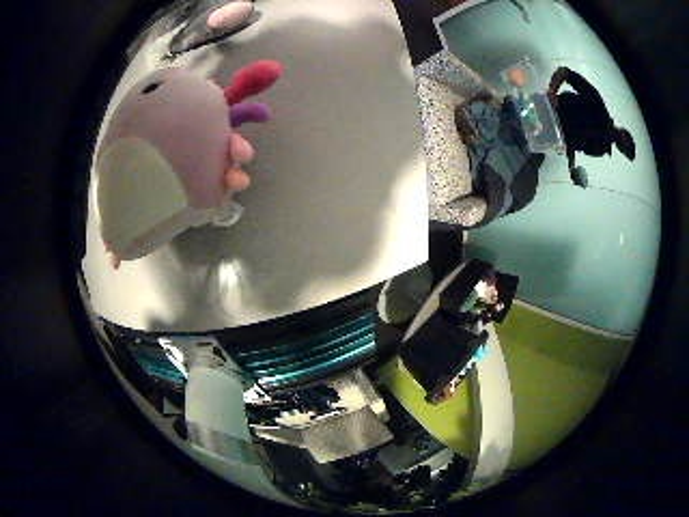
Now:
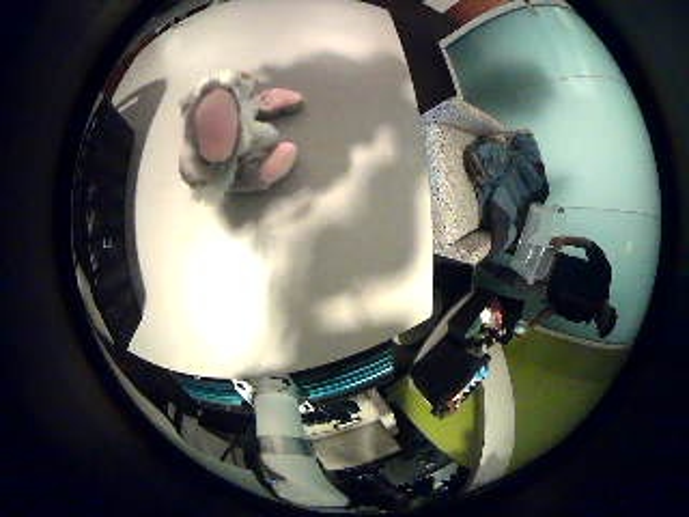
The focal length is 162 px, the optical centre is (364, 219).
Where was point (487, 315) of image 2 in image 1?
[483, 288]
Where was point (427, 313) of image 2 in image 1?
[422, 254]
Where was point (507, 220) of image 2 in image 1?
[502, 185]
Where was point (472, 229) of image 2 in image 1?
[465, 192]
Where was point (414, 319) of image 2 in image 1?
[403, 260]
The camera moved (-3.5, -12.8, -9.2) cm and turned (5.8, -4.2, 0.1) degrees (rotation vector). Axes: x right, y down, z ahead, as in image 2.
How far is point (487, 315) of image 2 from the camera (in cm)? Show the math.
Same point in image 1: (483, 288)
Lens distortion: too large to triangulate
Depth ≈ 72.5 cm
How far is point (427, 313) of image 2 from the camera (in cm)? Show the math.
Same point in image 1: (422, 254)
Lens distortion: too large to triangulate
Depth ≈ 30.0 cm
